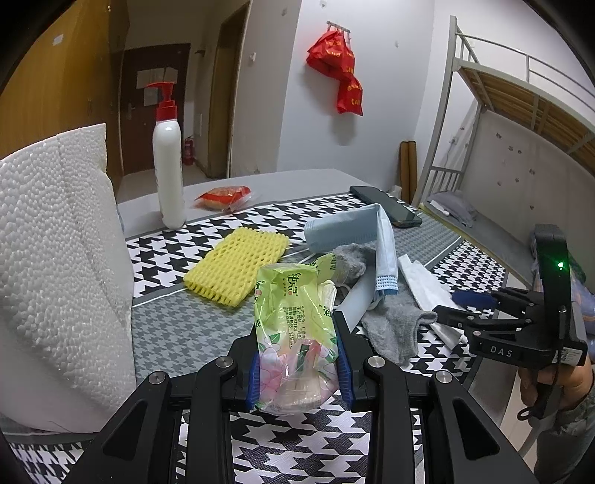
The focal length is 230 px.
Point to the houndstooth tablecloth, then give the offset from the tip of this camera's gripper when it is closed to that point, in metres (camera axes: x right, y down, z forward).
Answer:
[178,245], offset (-0.148, -0.051, 0.122)

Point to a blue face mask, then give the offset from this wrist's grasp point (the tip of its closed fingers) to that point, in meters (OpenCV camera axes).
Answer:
(356, 231), offset (0.060, -0.064, 0.103)

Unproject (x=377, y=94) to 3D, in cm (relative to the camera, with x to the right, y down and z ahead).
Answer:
(61.2, -128.7, 137.3)

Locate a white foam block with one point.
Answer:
(55, 268)

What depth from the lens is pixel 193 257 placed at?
0.785ft

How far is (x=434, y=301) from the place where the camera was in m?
0.215

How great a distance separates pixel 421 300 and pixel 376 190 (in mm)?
335

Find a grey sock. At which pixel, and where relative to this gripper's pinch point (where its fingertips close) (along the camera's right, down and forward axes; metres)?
[398,324], offset (0.086, 0.021, 0.049)

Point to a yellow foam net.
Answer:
[234,266]

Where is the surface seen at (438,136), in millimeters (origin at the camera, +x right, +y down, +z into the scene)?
(820, -719, 1017)

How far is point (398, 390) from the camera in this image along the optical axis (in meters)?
0.062

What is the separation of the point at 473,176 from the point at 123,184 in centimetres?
410.4

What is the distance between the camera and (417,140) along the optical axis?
1.945 meters

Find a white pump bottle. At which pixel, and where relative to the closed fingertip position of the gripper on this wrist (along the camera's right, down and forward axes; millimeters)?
(169, 164), offset (-156, -149, 97)

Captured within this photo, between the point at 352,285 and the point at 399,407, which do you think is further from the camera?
the point at 352,285

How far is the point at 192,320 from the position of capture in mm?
175

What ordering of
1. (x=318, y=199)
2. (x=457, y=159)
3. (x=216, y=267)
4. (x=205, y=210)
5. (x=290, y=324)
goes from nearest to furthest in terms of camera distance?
(x=290, y=324), (x=216, y=267), (x=205, y=210), (x=318, y=199), (x=457, y=159)

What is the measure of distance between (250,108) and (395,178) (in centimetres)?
158.5

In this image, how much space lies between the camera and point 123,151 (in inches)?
94.41

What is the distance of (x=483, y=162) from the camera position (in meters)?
1.432

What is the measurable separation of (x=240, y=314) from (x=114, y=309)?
106 mm

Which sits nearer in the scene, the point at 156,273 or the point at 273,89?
the point at 156,273

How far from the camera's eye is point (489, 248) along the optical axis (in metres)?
1.009
